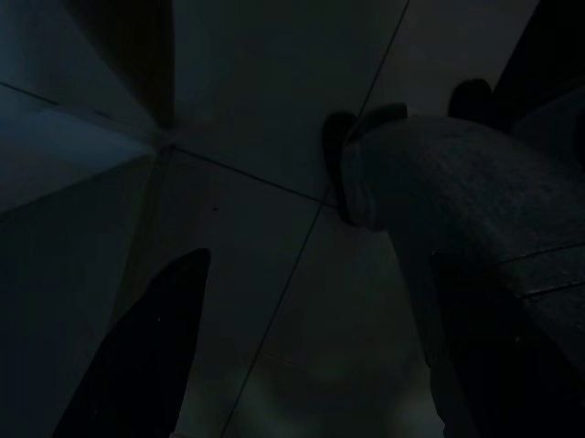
<question>Can you tell how far the spot at (281, 354) is from the camera, in centimetres?</question>
<answer>Approx. 68.1 cm.</answer>
<question>Where in the image can you see a tiled floor?</question>
<answer>(257, 118)</answer>
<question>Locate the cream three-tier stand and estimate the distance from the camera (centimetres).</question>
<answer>I can't see the cream three-tier stand here.</answer>
